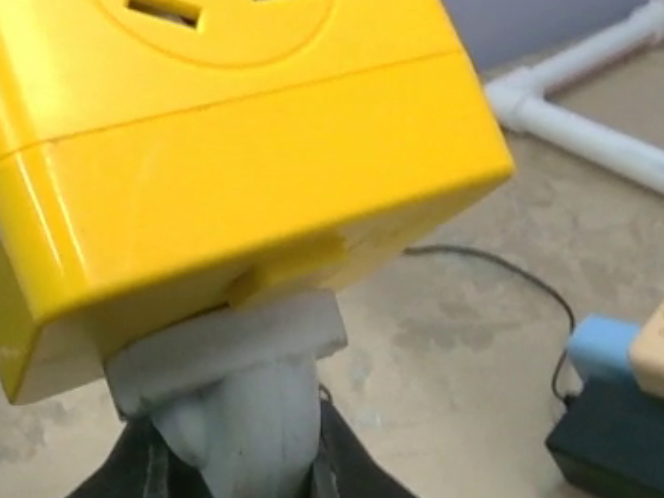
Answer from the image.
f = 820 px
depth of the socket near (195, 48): 3.4 inches
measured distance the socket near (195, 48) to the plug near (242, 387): 1.6 inches
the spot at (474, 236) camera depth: 22.3 inches
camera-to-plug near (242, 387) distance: 4.0 inches
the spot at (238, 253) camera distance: 3.2 inches
